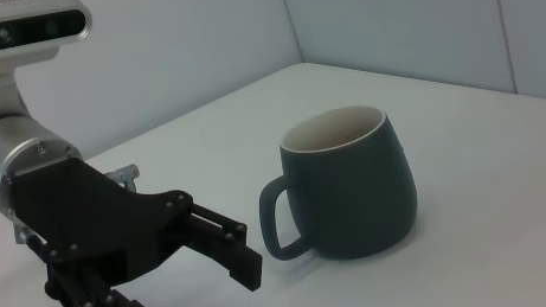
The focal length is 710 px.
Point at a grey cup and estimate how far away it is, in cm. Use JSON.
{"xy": [348, 181], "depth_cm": 48.1}
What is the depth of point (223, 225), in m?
0.418
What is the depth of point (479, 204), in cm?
52.6
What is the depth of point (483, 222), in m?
0.502
